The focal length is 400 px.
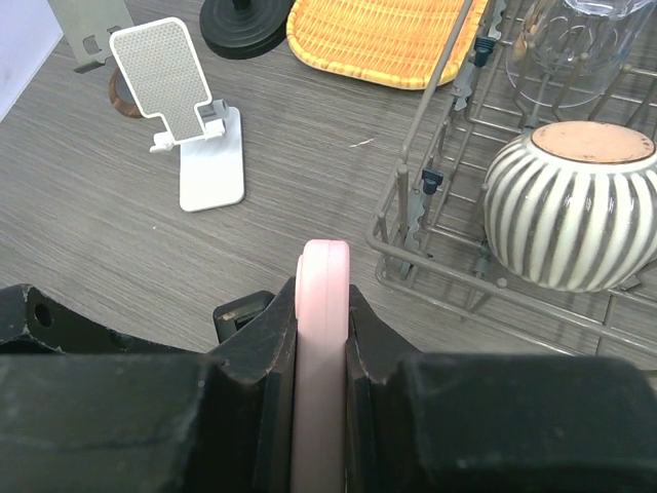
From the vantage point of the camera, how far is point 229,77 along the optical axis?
17.22 inches

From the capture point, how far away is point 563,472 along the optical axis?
0.092ft

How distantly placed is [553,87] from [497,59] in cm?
7.2

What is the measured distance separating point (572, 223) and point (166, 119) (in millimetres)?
318

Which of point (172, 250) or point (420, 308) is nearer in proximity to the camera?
point (420, 308)

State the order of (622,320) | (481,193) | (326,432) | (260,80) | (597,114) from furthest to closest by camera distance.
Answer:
(260,80) > (597,114) > (622,320) > (481,193) > (326,432)

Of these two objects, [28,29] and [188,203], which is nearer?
[188,203]

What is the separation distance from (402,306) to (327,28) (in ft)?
0.976

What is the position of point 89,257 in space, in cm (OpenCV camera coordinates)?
(-24.0, 1.1, 39.9)

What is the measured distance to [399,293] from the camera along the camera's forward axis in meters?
0.336

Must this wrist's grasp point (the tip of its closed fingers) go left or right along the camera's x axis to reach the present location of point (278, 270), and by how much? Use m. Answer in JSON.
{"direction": "left", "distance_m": 0.043}

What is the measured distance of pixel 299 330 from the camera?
0.100 meters

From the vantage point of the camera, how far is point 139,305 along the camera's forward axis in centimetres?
37.3

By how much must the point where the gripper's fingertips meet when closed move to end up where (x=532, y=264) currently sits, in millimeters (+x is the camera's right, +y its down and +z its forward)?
(118, -8, 78)

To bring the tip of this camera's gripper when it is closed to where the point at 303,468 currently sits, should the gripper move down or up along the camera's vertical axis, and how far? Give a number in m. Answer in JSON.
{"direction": "down", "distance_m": 0.031}

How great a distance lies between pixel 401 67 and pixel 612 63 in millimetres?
171

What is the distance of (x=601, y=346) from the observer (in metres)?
0.296

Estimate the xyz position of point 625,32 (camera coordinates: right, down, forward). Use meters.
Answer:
(0.190, -0.137, 0.256)

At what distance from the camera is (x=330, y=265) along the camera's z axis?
107 mm

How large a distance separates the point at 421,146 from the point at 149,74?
0.242m

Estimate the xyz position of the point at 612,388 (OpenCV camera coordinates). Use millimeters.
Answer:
(23, 11, 32)

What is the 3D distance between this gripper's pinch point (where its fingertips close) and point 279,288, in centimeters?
21.0

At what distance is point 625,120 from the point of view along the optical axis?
0.335m

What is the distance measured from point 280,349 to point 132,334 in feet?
1.098

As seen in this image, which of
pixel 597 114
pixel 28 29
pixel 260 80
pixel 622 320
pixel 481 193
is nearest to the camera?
pixel 481 193

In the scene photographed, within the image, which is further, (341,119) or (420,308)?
(341,119)

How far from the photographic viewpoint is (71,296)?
15.32 inches
